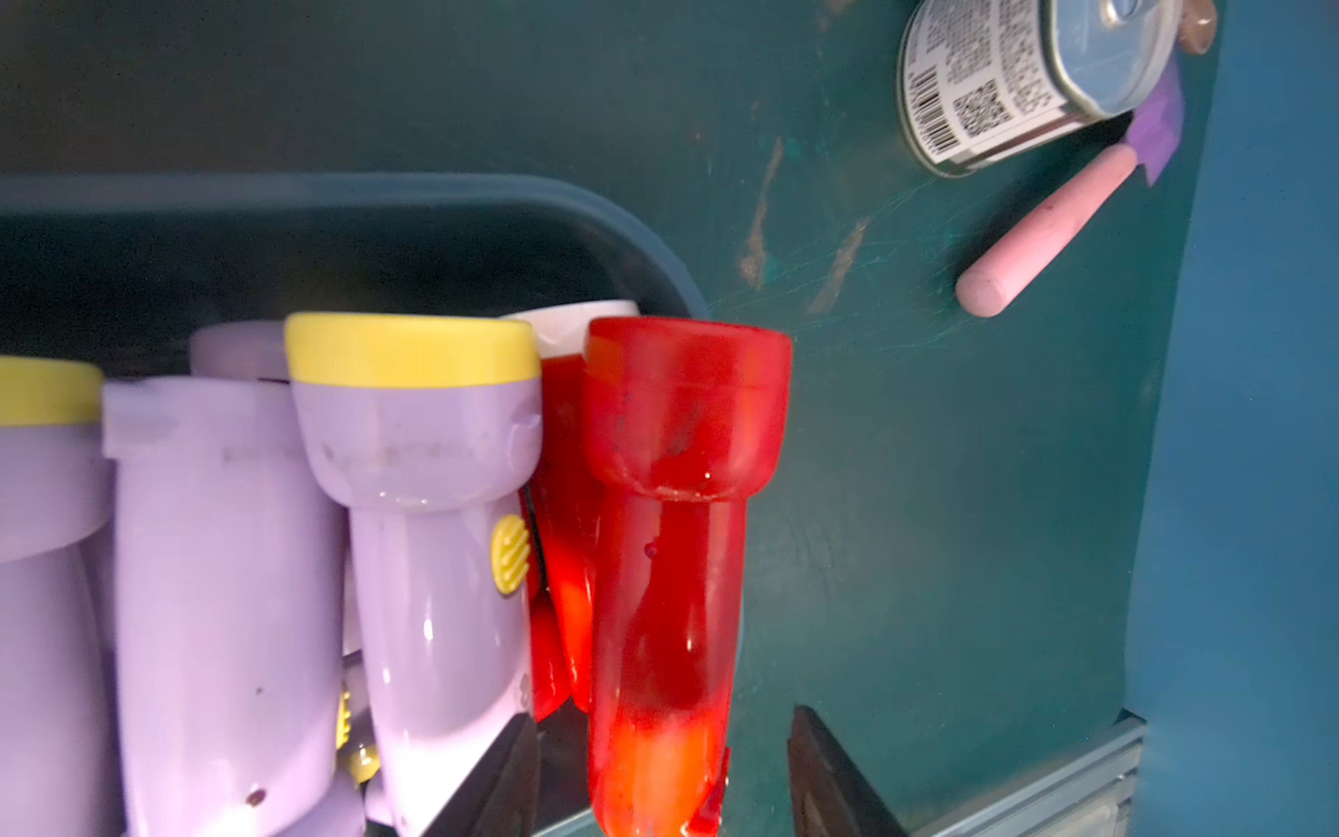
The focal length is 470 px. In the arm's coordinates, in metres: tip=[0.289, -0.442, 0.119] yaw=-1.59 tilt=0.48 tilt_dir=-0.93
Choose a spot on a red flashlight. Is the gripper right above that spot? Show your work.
Red flashlight: at (667, 543)
Spot straight below the gripper: (649, 683)
Error right in the picture ≈ 0.004 m
Error up in the picture ≈ 0.029 m
Picture right, in the arm's axes = (cos(yaw), sin(yaw)) = (cos(-1.59), sin(-1.59)) = (-0.019, -1.000)
Picture up, in the arm's axes = (-sin(yaw), cos(yaw)) = (1.000, -0.019)
Move = error right × picture right + error up × picture up = 0.004 × (-0.019, -1.000) + 0.029 × (1.000, -0.019) = (0.029, -0.005) m
Target = tip + move = (0.289, -0.442) + (0.029, -0.005) = (0.318, -0.447) m
Distance to move = √(0.029² + (-0.005)²) = 0.029 m
Lined up (within 0.02 m)? 0.029 ≥ 0.02, so no
